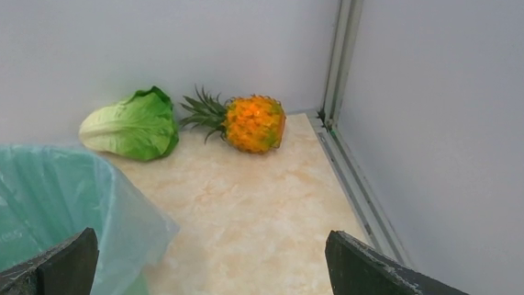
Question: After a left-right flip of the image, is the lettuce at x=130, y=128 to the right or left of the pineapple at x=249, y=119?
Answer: right

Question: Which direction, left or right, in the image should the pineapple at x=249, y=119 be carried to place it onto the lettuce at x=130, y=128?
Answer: left

